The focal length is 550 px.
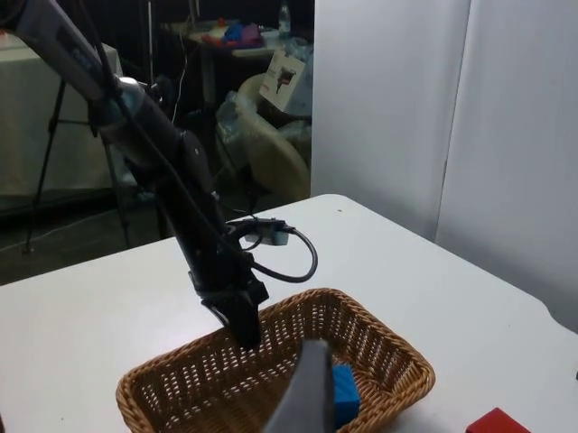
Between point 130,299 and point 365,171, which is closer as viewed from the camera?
point 130,299

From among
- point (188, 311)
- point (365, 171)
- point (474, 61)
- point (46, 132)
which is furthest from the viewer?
point (46, 132)

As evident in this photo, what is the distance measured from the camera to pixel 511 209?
2.886ft

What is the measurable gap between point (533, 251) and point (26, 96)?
199.5cm

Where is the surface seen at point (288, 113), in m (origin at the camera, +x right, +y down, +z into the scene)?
(0.002, -0.457, 2.108)

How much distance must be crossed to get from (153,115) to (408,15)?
1.998ft

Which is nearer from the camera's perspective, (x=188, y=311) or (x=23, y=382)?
(x=23, y=382)

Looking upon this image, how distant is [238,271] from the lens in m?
0.557

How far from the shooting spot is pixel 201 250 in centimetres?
54.2

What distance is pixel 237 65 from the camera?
263.2 cm

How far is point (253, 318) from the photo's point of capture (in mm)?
572

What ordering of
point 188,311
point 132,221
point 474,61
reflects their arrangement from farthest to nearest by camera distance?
point 132,221, point 474,61, point 188,311

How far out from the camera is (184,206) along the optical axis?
52.5 centimetres

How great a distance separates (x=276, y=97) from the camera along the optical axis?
2.141 metres

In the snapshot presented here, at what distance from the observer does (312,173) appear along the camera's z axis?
134.2cm

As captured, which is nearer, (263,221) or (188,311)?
(263,221)

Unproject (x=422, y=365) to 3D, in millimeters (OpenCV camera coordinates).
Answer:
(143, 143, 592)

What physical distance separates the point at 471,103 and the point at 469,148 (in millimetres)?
75

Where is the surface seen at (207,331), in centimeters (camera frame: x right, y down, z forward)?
(-10.9, 13.3, 73.9)

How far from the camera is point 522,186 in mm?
852

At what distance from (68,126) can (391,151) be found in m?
1.727

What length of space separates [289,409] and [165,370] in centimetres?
53.7

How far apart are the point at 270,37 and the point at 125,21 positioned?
72.2 cm
